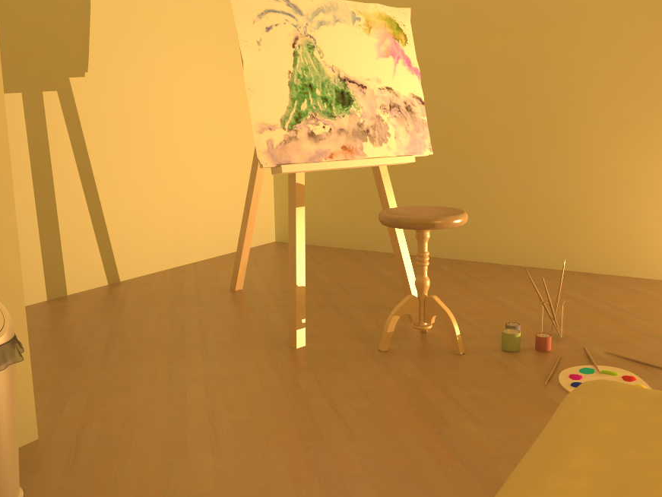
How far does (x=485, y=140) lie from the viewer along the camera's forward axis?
13.7 ft

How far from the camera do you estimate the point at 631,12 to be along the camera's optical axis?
11.9 ft

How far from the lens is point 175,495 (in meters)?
1.68

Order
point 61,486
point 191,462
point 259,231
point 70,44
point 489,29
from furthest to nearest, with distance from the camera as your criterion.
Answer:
1. point 259,231
2. point 489,29
3. point 70,44
4. point 191,462
5. point 61,486

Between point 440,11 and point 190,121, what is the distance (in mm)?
1729

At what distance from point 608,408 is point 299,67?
2.02 m

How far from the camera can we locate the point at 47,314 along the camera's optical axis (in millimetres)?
3302

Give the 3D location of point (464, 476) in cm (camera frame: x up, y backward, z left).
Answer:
(-59, -174, -34)

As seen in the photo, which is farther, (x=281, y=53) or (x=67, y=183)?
(x=67, y=183)

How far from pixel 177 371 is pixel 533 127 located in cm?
261

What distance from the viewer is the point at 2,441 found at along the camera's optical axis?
5.19 ft

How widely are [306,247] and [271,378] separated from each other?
8.39ft

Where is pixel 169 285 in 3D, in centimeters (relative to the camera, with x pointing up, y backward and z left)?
(-21, -385, 93)

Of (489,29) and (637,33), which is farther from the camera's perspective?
(489,29)

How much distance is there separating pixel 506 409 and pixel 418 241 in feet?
2.59

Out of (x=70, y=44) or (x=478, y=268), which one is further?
(x=478, y=268)

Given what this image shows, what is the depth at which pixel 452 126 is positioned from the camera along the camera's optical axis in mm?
4284

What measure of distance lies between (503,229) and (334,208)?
1252 mm

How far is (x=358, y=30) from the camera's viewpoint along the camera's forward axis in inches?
119

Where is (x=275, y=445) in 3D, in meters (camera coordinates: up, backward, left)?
(-0.56, -1.93, 0.16)

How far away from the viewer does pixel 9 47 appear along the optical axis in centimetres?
326

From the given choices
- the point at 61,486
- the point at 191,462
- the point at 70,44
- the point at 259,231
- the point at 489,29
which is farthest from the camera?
the point at 259,231

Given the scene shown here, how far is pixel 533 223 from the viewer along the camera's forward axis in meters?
4.11
